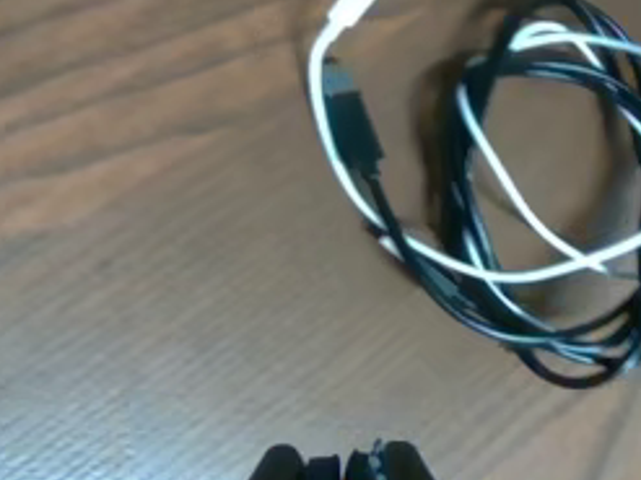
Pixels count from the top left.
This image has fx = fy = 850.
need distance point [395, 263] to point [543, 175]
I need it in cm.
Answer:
The distance is about 8.3 centimetres.
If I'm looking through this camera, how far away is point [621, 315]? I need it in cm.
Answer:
I'd say 36.3 centimetres.
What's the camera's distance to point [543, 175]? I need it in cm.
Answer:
About 35.6 centimetres from the camera.
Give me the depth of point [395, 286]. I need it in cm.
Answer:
About 32.2 centimetres from the camera.
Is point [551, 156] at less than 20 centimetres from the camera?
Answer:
No.
